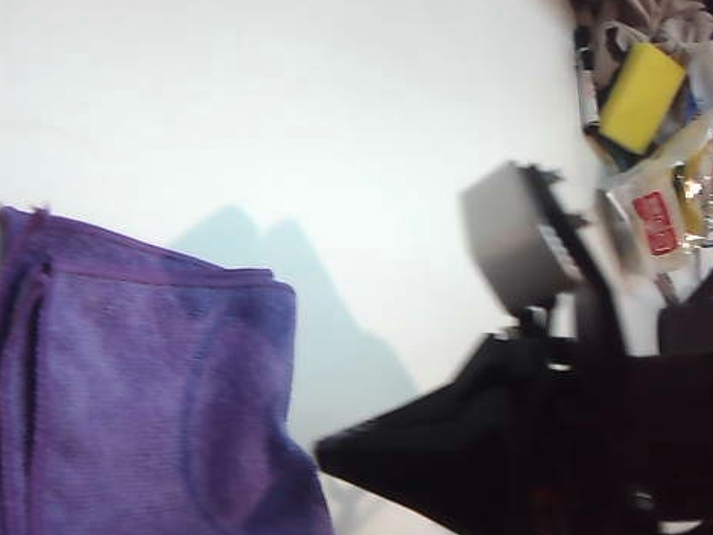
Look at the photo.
Left/right direction to push the yellow sponge to the dark wedge: left.
the dark wedge is the destination; in depth from the camera, the yellow sponge goes closer
The vertical direction in the picture that takes the dark wedge to the yellow sponge is up.
